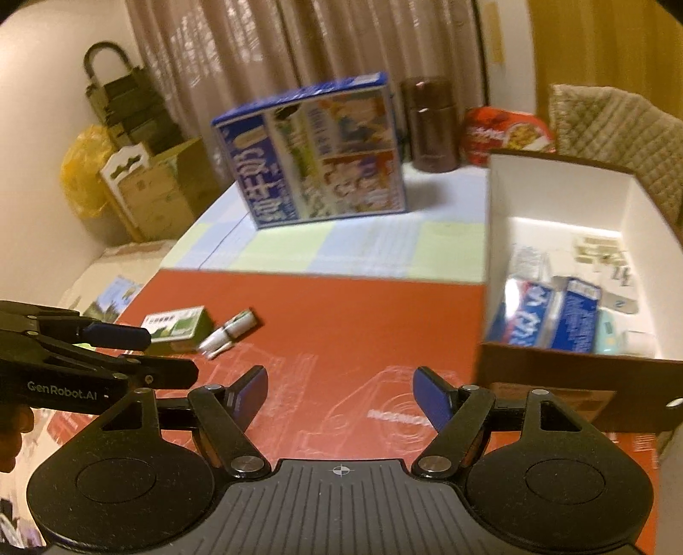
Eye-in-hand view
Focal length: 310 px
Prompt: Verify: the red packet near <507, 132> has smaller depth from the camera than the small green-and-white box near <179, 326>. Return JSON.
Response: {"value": false}

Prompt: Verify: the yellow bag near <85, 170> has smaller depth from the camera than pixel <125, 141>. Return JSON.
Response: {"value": true}

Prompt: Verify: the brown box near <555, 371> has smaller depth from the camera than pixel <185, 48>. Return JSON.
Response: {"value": true}

